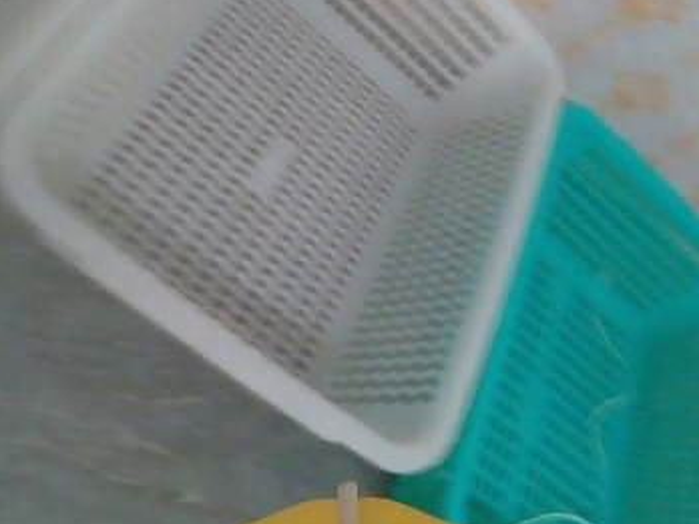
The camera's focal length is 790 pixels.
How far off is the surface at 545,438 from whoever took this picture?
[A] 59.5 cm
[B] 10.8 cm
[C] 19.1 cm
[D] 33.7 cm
A
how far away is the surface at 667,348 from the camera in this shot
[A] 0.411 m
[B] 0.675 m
B
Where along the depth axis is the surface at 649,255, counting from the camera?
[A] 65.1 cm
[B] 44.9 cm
A
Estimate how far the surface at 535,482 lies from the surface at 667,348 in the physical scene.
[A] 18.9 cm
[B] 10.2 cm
A
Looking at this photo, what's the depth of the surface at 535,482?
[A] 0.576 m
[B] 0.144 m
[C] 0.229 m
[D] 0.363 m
A
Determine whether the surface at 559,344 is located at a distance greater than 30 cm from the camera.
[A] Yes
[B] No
A
